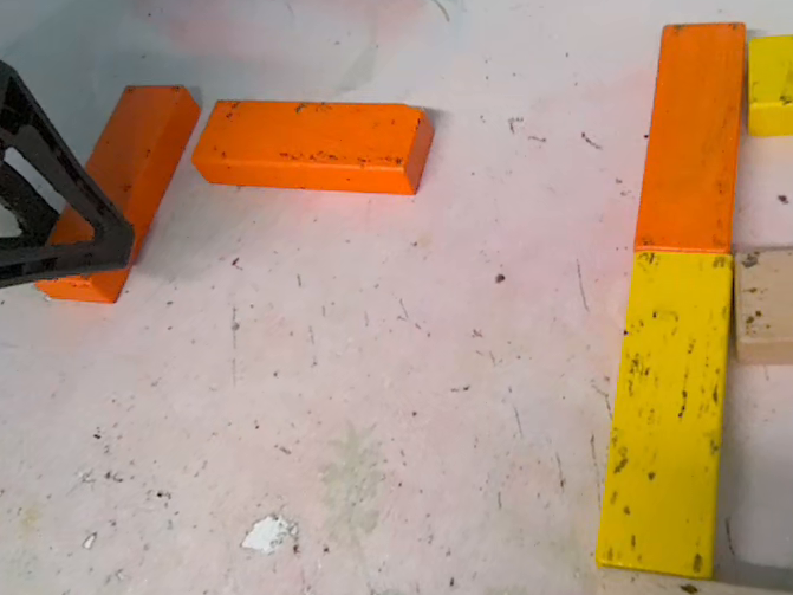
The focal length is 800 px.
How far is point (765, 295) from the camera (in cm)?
22.9
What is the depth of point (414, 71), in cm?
32.2
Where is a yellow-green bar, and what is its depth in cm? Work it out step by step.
Position in the image: (661, 496)
Opposite edges: (653, 571), (676, 253)
Size in the image = sqrt((676 - 653)**2 + (571 - 253)**2) = 319 px
Actual size ~ 8.8 cm
Distance = focal length * actual size / size in the image = 800 * 8.8 / 319 = 22.1 cm
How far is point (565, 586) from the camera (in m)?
0.22
